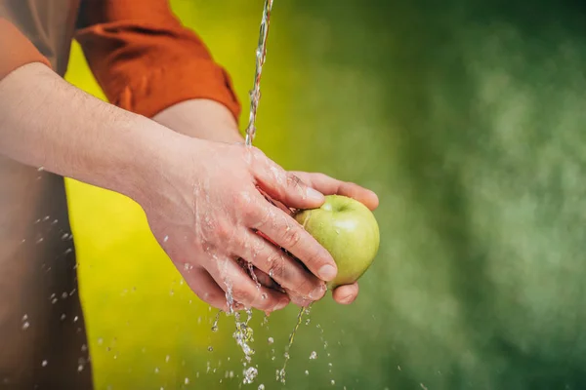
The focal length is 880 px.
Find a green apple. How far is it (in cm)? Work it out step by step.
Position in the image: (344, 235)
Edges: (325, 197), (363, 273)
Size in pixels = √((363 - 325)² + (273 - 197)²) = 85 px
True size ≈ 7.0 cm
Distance = focal length × true size / size in pixels = 880 × 7.0 / 85 = 72.5 cm
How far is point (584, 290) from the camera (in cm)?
97.2
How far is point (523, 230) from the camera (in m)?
0.98
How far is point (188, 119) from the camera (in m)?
0.89
